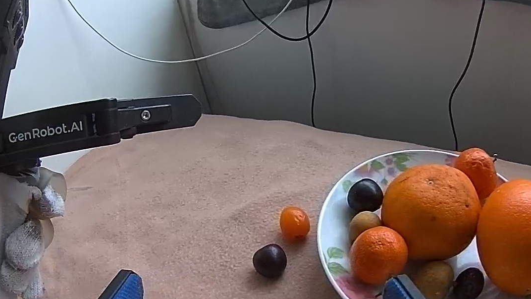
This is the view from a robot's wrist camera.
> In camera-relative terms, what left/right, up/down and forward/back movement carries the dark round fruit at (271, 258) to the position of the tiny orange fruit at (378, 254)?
Right: 6.0 cm / up: 1.3 cm / back: 5.4 cm
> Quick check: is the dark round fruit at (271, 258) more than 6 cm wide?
Nope
